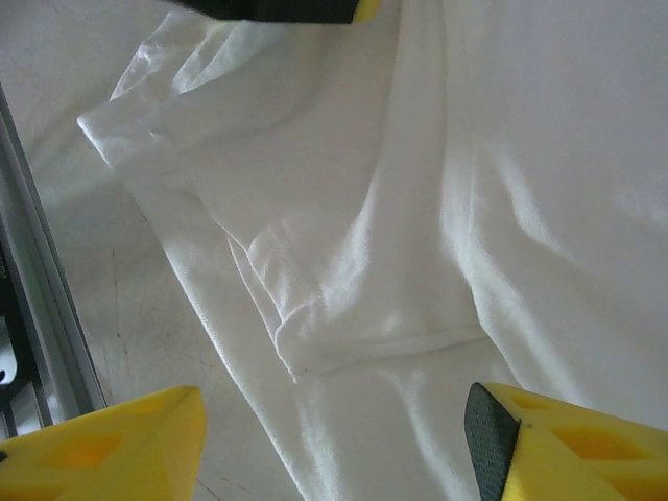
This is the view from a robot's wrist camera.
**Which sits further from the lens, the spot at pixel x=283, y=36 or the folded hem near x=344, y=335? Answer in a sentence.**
Between the folded hem near x=344, y=335 and the spot at pixel x=283, y=36, the greater distance from the camera belongs to the spot at pixel x=283, y=36.

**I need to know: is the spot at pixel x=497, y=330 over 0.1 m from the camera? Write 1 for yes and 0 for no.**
1

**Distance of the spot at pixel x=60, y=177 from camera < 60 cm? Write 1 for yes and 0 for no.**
1

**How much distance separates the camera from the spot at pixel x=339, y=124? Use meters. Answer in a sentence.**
Seen from the camera, the spot at pixel x=339, y=124 lies at a depth of 0.194 m.

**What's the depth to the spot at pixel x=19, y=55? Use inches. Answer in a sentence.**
The spot at pixel x=19, y=55 is at a depth of 13.4 in.

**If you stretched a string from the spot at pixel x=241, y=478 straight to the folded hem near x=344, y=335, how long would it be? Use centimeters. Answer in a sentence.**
A string stretched from the spot at pixel x=241, y=478 to the folded hem near x=344, y=335 would measure 7.8 cm.

